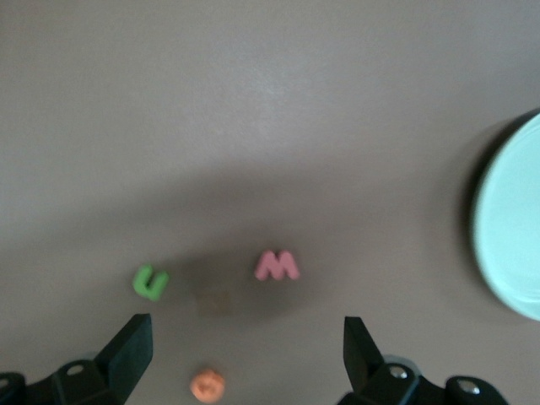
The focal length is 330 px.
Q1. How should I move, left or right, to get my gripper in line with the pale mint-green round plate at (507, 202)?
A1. Right

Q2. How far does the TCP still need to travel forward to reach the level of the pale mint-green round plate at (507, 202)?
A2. Roughly 5.0 in

